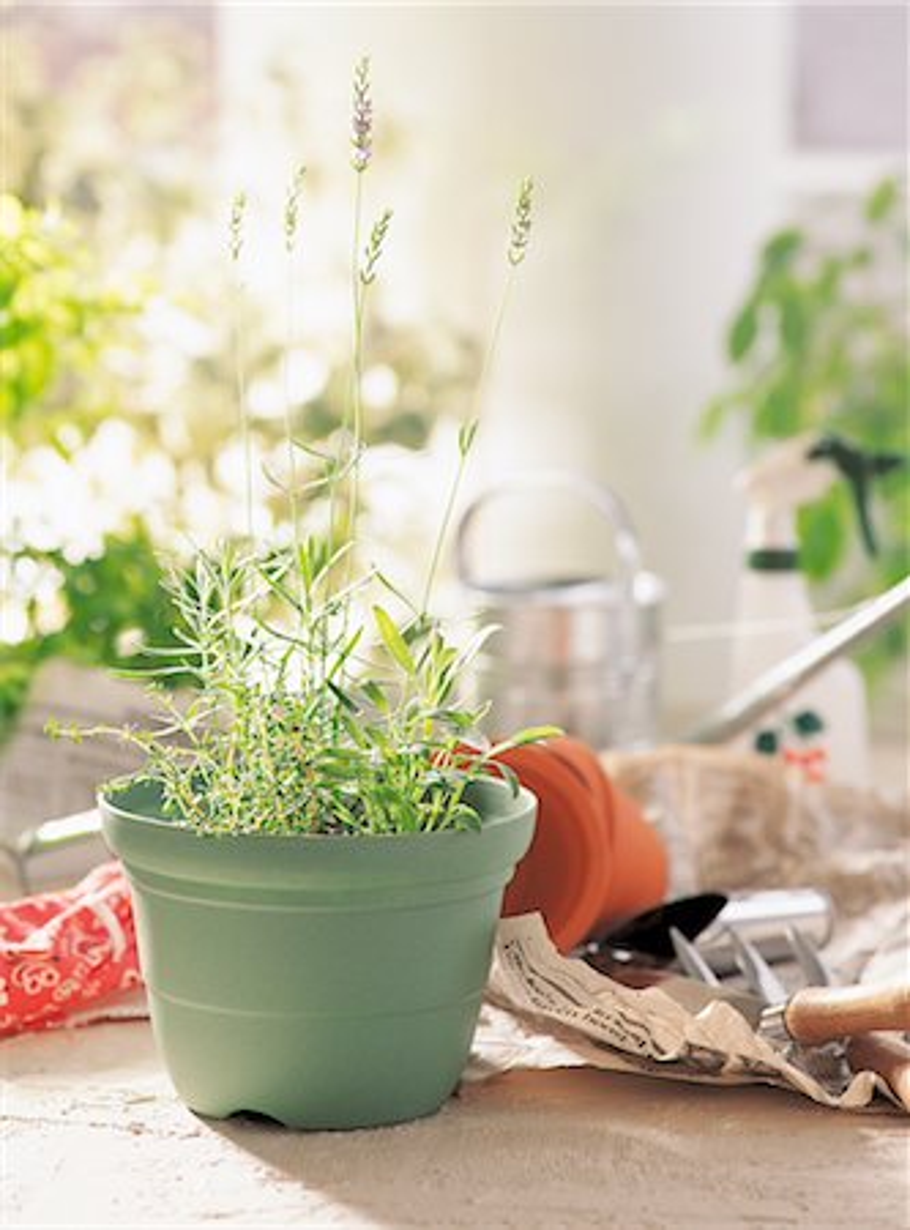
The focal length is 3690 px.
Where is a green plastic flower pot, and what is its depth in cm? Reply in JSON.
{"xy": [318, 958], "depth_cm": 173.3}
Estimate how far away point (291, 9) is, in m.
3.069
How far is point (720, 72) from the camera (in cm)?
291.7
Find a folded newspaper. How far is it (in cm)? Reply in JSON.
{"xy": [638, 1029], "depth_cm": 182.7}
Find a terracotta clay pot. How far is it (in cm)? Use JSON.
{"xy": [583, 845], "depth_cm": 197.4}
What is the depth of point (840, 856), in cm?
221.6
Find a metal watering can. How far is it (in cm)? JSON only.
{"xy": [569, 630], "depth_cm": 249.2}
